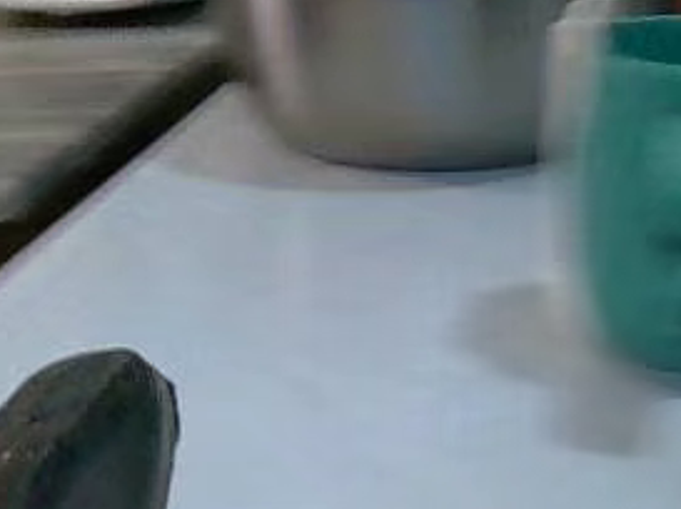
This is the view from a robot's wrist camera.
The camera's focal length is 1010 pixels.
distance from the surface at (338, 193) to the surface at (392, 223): 5 centimetres
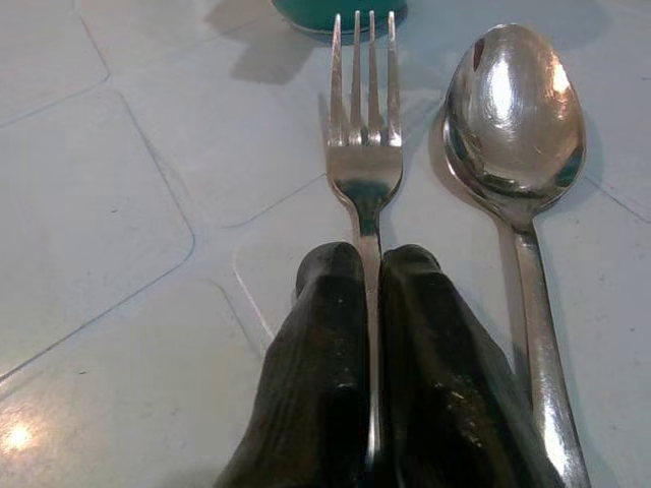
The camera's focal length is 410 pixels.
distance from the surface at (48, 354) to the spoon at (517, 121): 14 centimetres
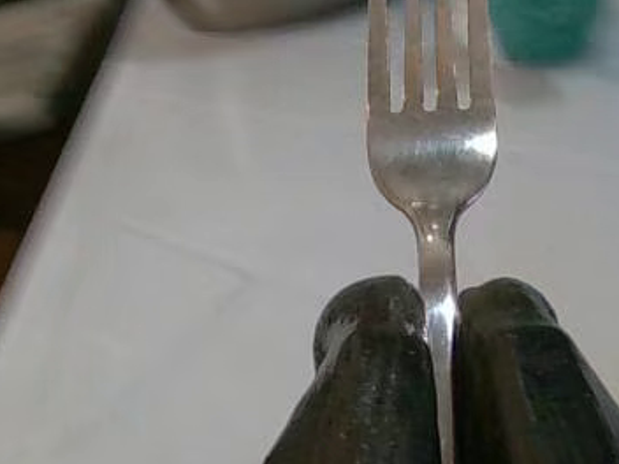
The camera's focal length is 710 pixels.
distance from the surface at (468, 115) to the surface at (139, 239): 22 centimetres
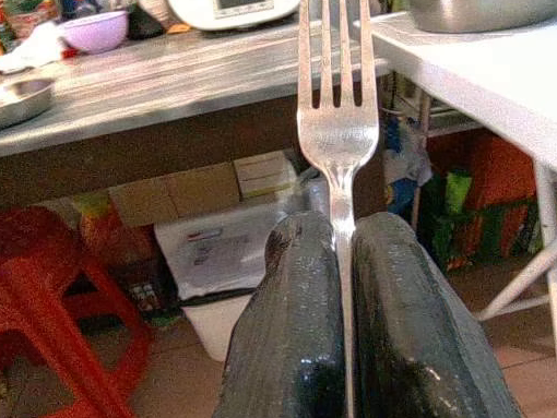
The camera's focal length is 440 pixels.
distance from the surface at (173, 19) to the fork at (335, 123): 104 centimetres
